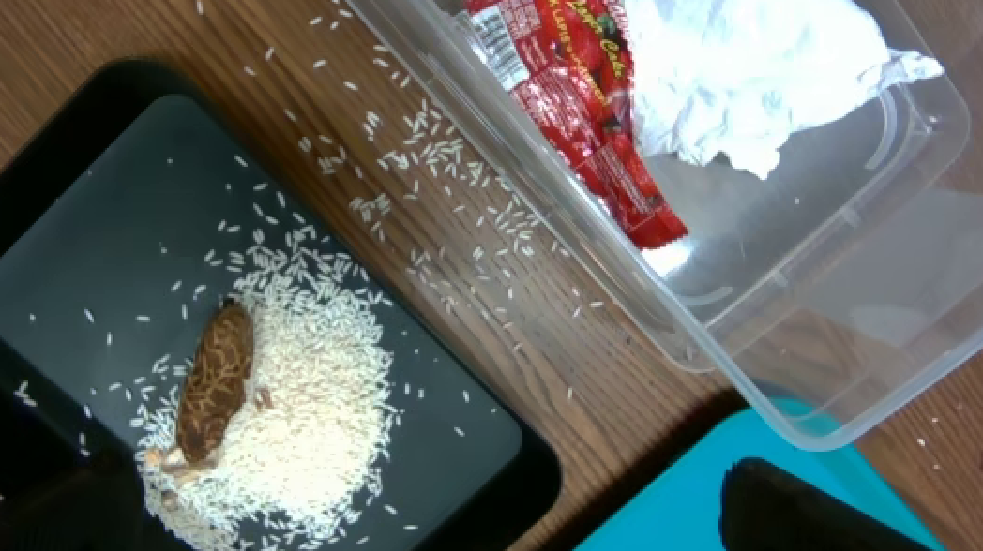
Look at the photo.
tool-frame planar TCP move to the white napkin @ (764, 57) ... right: 5.0 inches and up: 1.7 inches
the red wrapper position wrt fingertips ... right: 1.8 inches, up: 2.2 inches and forward: 7.7 inches
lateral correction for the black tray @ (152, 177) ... left
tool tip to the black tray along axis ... 7.8 inches
